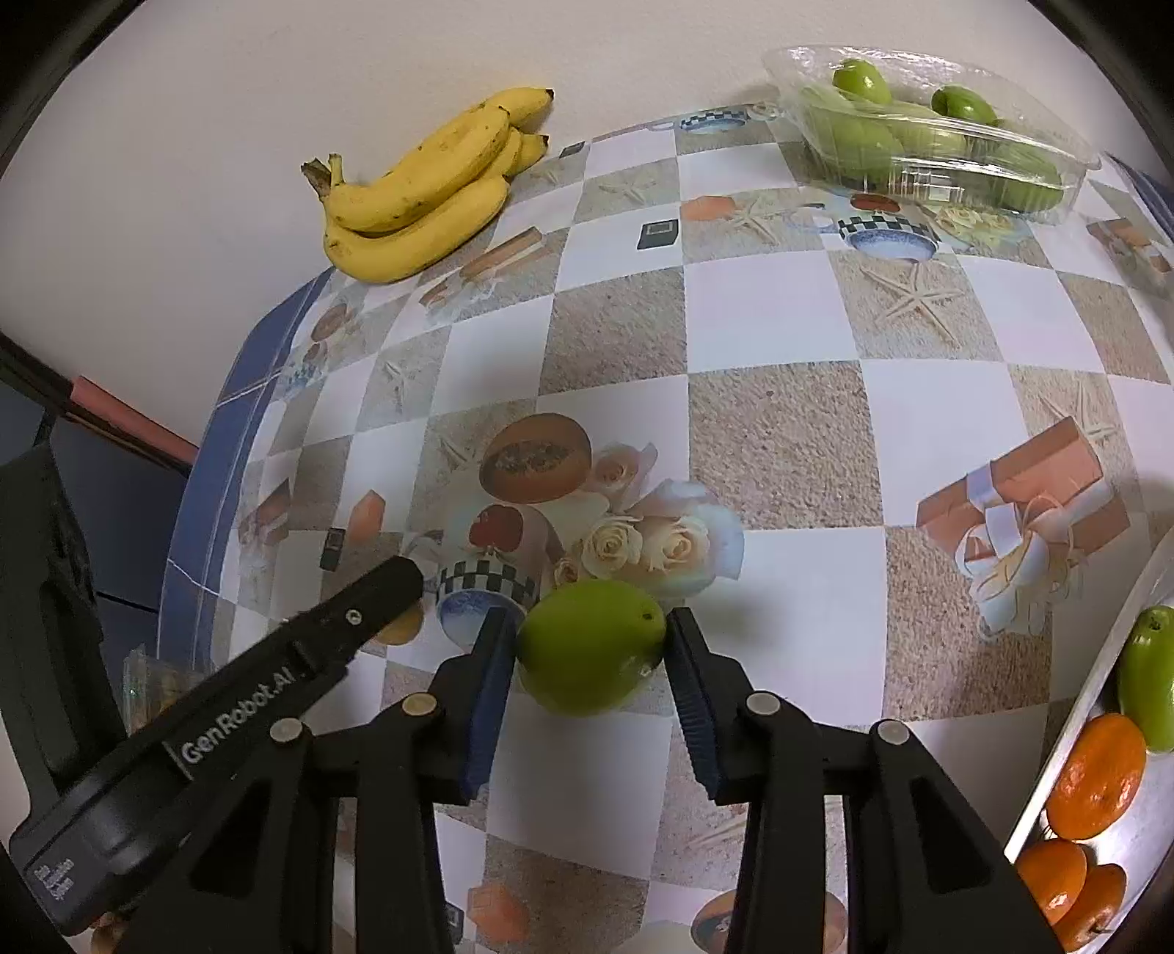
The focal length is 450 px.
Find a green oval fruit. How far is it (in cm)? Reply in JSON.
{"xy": [593, 641], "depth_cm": 10.5}
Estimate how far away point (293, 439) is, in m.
0.29
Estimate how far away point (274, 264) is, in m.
0.40
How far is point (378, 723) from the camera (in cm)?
7.0
